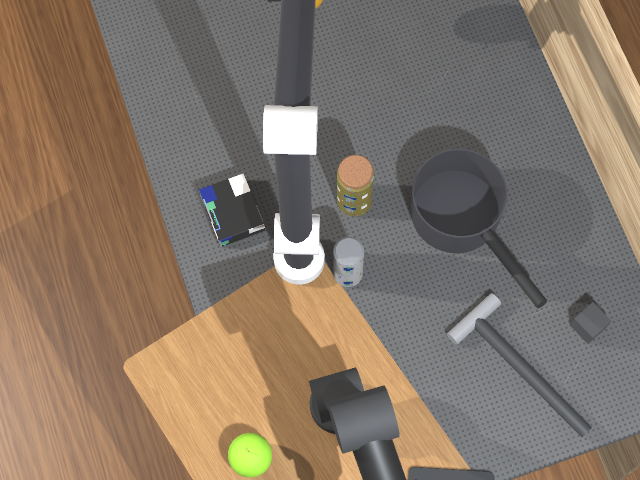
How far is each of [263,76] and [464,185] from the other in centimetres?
44.1

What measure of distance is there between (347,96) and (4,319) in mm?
1224

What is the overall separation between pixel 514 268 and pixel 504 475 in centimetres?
35.8

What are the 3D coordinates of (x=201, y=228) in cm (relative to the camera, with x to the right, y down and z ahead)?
(-21.9, -2.1, 239.6)

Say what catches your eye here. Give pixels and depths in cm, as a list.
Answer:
- jar (355, 185): 225.8 cm
- block (590, 323): 228.0 cm

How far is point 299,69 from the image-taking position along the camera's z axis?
75.48 inches

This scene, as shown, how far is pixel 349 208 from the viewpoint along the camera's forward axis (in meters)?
2.358

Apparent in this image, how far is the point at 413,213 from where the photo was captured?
2349 millimetres

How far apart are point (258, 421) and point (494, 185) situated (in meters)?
0.608

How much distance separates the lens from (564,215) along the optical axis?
239.6 centimetres

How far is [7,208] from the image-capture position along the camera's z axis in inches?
131.18

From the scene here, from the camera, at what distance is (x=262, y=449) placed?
2196mm

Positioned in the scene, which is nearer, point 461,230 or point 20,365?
point 461,230

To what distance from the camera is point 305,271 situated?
91.68 inches

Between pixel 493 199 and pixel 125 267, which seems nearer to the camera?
pixel 493 199

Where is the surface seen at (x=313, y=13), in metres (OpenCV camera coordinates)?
(-0.010, -0.349, 2.000)

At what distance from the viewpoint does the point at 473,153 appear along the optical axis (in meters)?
2.340

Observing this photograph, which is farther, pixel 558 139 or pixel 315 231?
pixel 558 139
